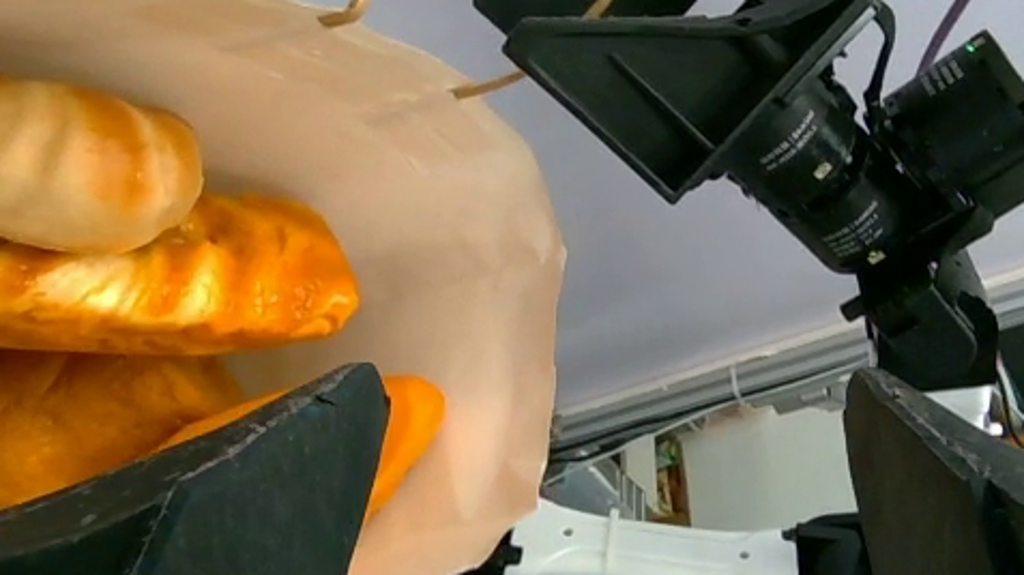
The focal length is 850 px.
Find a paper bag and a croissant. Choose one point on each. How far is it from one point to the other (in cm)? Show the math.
Paper bag: pixel (411, 146), depth ≈ 31.8 cm
Croissant: pixel (78, 168), depth ≈ 23.5 cm
Difference in the image plane ≈ 7.4 cm
Depth difference = 31.8 - 23.5 = 8.3 cm
Straight-line distance = sqrt(difference in the image plane^2 + depth difference^2) = sqrt(7.4^2 + 8.3^2) = 11.1 cm
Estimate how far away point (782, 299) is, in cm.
84.9
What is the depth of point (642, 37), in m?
0.292
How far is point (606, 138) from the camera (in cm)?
31.4
